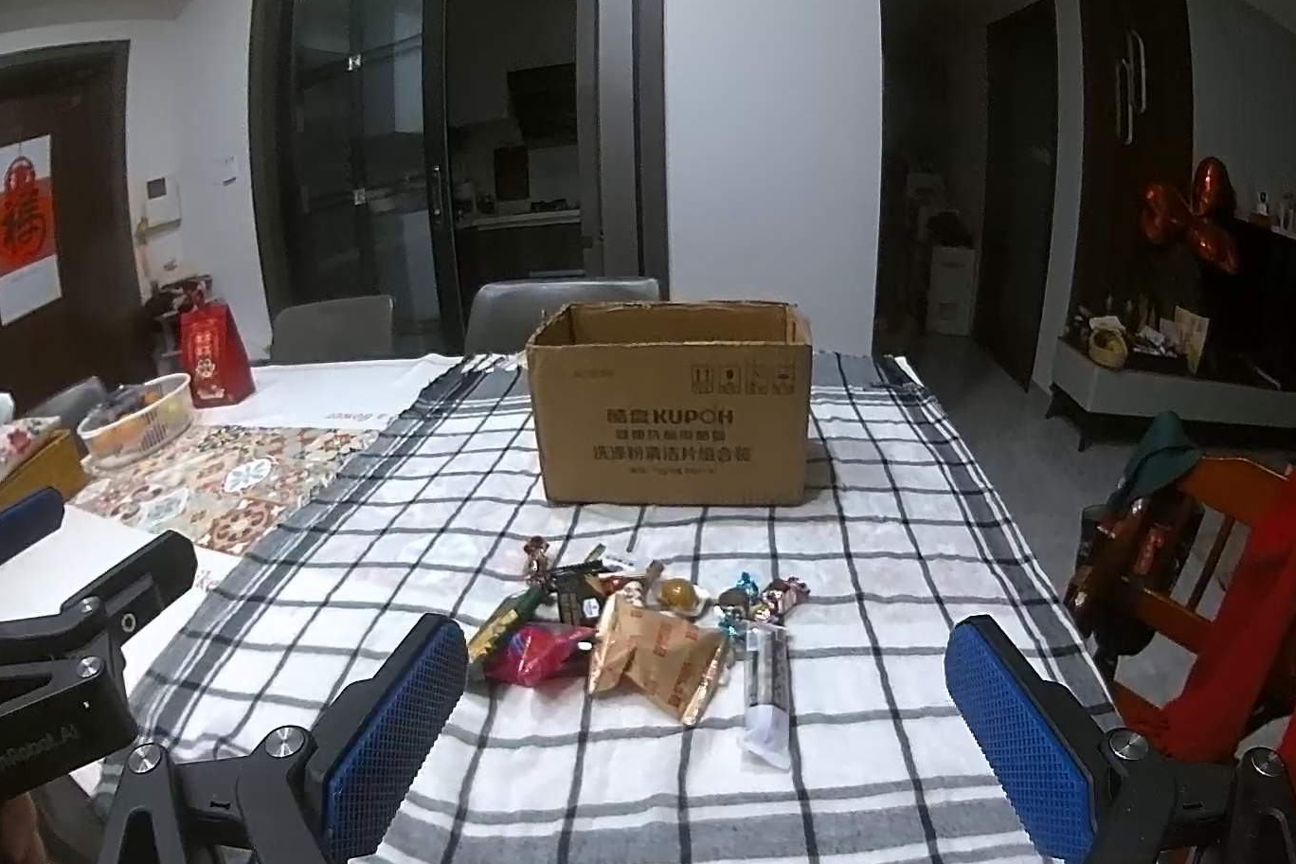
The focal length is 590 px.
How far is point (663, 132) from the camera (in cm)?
143.7
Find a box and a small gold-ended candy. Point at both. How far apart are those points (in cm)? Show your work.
Box: at (658, 401), depth: about 47.0 cm
Small gold-ended candy: at (679, 597), depth: about 39.7 cm
Difference across the image: about 14.2 cm
Depth difference = 47.0 - 39.7 = 7.3 cm
Total distance = sqrt(difference across the image^2 + depth difference^2) = sqrt(14.2^2 + 7.3^2) = 16.0 cm
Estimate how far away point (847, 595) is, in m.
0.409
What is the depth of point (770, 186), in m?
1.485
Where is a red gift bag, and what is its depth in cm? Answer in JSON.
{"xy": [216, 362], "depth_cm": 77.4}
